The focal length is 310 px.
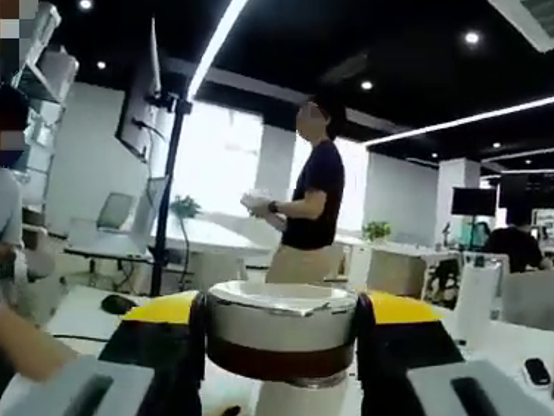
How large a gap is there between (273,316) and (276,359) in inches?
0.60

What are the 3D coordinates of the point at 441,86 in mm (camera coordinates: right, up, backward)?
(2204, 1534, -3482)

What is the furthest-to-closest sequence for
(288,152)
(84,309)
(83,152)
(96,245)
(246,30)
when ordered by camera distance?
(288,152) → (83,152) → (246,30) → (96,245) → (84,309)

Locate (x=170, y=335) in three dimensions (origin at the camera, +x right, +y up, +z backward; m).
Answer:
(-0.031, -0.039, -0.084)

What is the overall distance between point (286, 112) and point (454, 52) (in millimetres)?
3182

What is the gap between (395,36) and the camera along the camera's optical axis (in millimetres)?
2677

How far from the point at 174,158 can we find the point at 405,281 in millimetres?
3811

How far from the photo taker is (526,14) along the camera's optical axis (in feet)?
4.553

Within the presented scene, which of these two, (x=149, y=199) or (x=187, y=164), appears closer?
(x=149, y=199)

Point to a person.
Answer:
(311, 193)

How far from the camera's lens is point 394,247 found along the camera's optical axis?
13.119ft

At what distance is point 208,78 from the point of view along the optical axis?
13.157ft

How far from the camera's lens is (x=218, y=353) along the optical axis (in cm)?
10.2

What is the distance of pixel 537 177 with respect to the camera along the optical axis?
2.224 m

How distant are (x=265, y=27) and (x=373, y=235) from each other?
3.111m

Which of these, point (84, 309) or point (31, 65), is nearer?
point (84, 309)

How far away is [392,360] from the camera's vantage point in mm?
74

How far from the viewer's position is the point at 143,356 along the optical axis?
0.073 m

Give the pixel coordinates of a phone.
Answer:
(537, 373)
